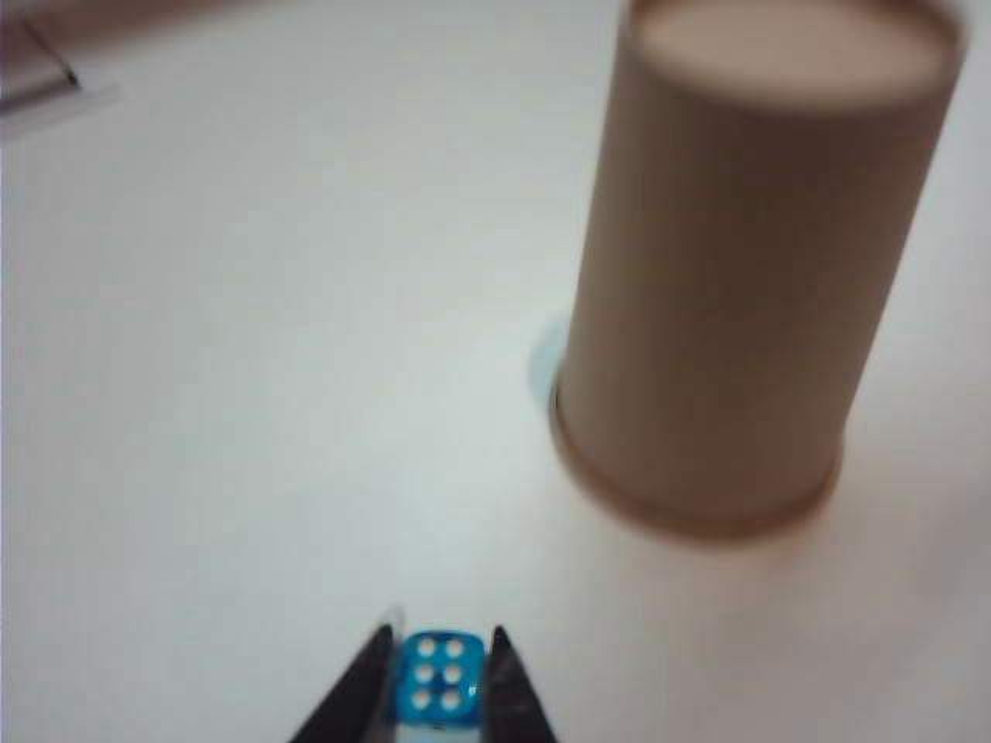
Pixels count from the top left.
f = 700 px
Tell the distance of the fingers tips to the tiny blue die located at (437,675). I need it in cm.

0.3 cm.

